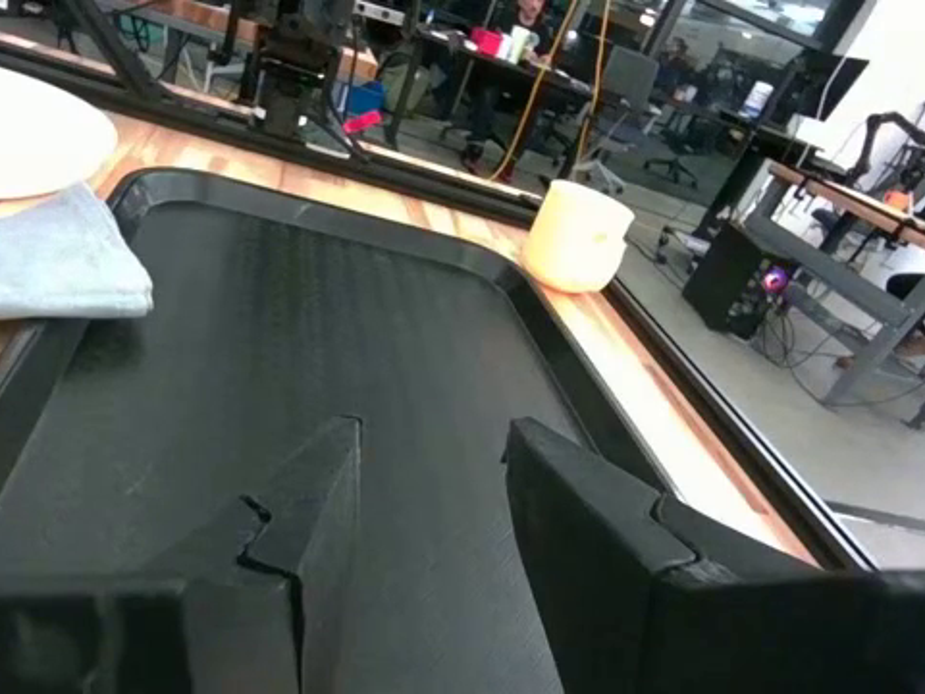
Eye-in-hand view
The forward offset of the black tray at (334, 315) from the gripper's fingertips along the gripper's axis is 32.8 centimetres.
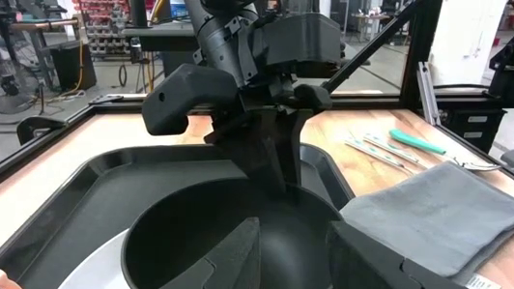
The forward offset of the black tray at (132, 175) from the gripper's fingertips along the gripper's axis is 34.0 centimetres.
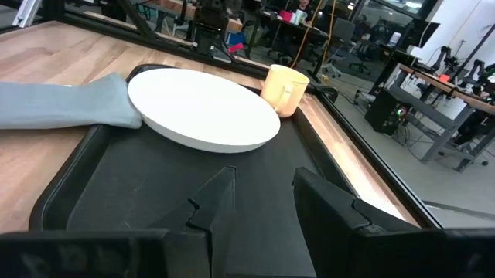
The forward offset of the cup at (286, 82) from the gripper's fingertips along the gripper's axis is 42.0 centimetres.
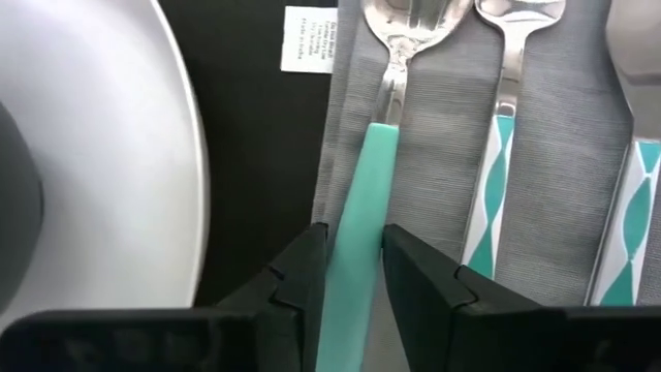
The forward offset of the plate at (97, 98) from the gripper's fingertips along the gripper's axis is 4.7 centimetres.
